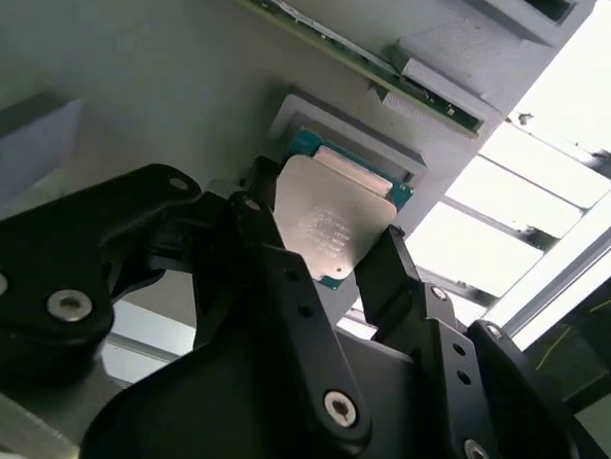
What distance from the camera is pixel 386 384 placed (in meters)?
0.080

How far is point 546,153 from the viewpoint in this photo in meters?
0.164

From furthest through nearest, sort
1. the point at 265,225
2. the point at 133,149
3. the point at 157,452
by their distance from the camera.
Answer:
the point at 133,149, the point at 265,225, the point at 157,452

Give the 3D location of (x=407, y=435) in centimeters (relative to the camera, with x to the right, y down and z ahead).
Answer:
(1.8, 3.6, 7.1)

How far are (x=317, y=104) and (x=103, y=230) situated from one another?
8.8cm

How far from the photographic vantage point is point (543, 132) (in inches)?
6.29

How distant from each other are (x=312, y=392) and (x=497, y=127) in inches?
5.10

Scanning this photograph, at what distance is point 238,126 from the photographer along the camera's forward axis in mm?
154

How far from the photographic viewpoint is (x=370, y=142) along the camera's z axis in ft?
0.472

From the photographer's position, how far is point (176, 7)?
0.436 feet

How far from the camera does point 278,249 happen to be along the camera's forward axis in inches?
3.65

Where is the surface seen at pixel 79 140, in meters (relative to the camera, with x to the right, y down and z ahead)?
(-0.089, -0.035, 0.158)

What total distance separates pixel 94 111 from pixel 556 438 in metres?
0.173

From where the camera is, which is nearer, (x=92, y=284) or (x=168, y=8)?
(x=92, y=284)

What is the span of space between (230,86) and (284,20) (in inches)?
1.51

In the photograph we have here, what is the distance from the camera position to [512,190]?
0.568 feet

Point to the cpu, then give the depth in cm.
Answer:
(330, 211), 14.2 cm

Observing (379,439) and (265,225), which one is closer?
(379,439)
